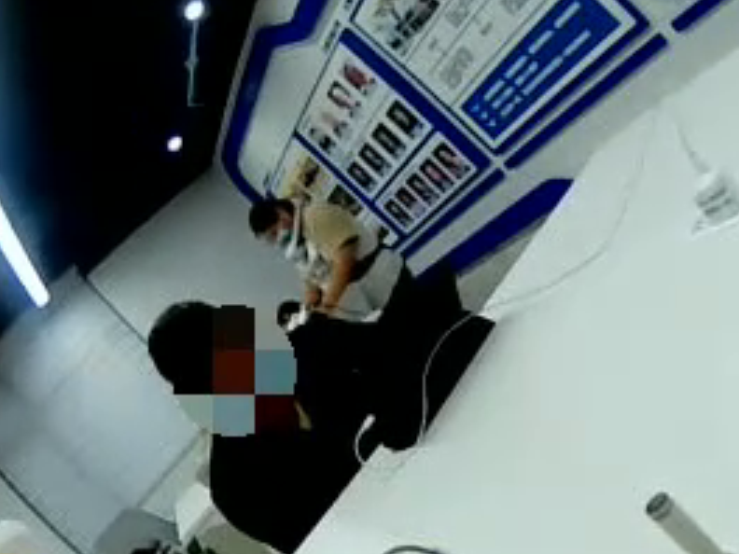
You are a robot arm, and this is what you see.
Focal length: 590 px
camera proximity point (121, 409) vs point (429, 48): point (429, 48)
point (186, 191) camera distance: 5.07 meters
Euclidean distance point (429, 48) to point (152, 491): 3.70 meters
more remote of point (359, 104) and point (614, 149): point (359, 104)
